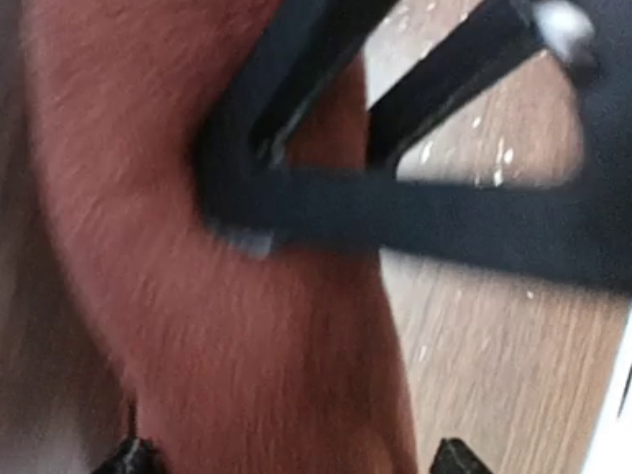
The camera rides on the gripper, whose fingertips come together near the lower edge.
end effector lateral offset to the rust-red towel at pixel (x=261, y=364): 0.5 centimetres to the left
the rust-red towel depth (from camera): 8.6 centimetres
